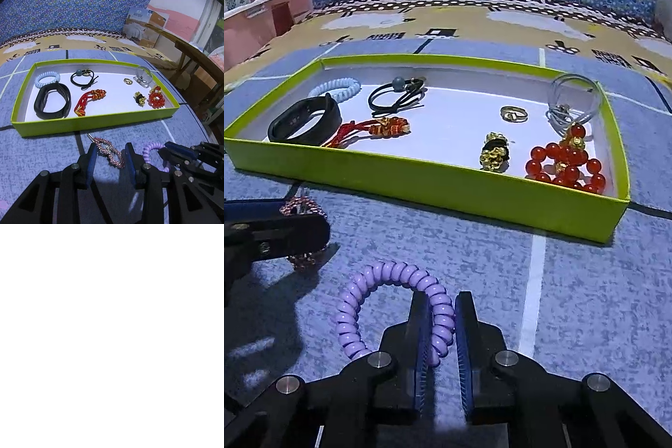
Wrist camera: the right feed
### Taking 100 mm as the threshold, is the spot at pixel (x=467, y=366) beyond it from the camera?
No

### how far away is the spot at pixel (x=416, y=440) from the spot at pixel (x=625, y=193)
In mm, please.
142 mm

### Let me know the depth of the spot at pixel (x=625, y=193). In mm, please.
127 mm

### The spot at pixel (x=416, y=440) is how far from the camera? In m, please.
0.090 m

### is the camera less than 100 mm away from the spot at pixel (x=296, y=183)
No

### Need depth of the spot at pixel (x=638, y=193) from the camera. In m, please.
0.168 m

